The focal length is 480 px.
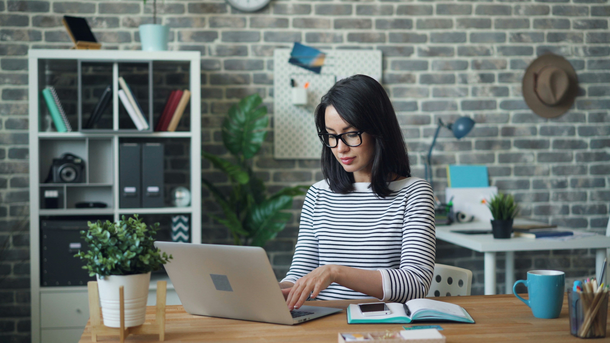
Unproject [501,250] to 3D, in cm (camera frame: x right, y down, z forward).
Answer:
(91, 37, 224)

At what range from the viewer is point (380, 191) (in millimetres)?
1535

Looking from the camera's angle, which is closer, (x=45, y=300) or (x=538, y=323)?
(x=538, y=323)

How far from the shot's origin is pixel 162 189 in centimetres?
260

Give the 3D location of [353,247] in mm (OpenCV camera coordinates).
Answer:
(153, 237, 1514)

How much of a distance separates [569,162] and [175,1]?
2.80 meters

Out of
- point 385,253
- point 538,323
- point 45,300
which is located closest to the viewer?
point 538,323

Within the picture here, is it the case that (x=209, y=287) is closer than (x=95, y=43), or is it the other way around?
(x=209, y=287)

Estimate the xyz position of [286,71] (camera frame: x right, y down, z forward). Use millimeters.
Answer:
(-120, -631, 3059)

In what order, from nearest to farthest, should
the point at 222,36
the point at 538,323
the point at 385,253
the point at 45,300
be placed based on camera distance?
1. the point at 538,323
2. the point at 385,253
3. the point at 45,300
4. the point at 222,36

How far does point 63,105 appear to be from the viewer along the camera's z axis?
2.87 m

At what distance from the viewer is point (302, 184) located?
3092 millimetres

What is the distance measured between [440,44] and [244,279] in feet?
8.54

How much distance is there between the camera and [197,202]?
2.63 m

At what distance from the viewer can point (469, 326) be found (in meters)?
1.06

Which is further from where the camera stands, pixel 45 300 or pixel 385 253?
pixel 45 300

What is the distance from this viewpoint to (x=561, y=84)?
3.21 metres

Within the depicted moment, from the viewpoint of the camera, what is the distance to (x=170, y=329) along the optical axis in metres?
1.07

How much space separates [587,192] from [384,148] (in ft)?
8.11

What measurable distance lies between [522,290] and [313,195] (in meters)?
2.27

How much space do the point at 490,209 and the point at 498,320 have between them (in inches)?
54.9

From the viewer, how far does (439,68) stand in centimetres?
318

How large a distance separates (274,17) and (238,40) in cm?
27
